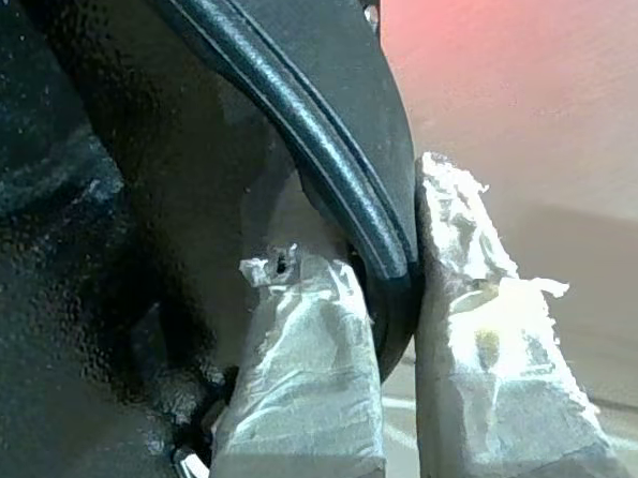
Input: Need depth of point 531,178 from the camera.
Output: 40.0 centimetres
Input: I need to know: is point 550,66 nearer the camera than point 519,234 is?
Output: yep
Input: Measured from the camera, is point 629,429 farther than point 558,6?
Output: yep
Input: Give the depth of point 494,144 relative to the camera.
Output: 39.9 centimetres
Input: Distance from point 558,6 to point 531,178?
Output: 10.7 centimetres
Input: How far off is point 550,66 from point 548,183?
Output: 7.5 centimetres
